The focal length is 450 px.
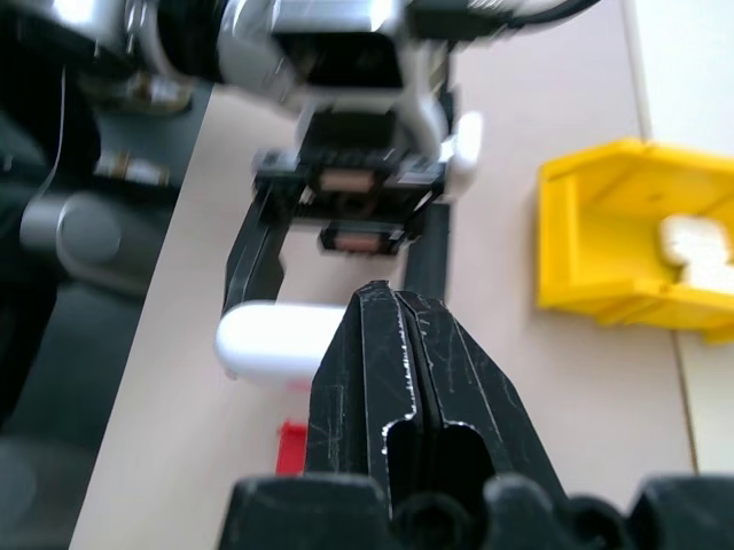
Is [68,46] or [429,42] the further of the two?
[68,46]

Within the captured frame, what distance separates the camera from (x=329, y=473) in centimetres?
5.6

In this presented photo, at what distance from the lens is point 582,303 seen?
29.8 cm

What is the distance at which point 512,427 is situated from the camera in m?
0.061

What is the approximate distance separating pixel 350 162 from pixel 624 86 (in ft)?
1.293

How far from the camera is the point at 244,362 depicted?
0.132 metres

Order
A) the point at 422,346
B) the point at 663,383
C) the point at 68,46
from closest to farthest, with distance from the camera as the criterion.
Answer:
the point at 422,346
the point at 68,46
the point at 663,383

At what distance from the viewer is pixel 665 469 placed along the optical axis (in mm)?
305

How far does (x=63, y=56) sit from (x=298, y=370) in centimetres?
26.1

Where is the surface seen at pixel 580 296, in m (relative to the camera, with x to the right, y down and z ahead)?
(0.139, 0.014, 0.286)

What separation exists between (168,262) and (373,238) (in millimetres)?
188

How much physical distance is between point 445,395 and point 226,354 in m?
0.087

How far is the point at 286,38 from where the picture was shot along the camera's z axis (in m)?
0.137

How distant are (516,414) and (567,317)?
298mm

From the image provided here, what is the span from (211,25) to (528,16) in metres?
0.181

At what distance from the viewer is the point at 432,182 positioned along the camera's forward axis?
0.167m

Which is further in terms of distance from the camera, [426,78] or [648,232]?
[648,232]

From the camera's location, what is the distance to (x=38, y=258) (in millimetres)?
447

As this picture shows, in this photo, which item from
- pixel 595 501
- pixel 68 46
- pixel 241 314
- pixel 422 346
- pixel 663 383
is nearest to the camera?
pixel 595 501

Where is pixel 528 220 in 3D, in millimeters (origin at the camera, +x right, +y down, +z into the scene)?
(132, -42, 357)

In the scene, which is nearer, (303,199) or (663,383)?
(303,199)

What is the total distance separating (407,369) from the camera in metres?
0.065

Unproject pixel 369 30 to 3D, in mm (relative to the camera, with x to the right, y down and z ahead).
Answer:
(2, -69, 127)
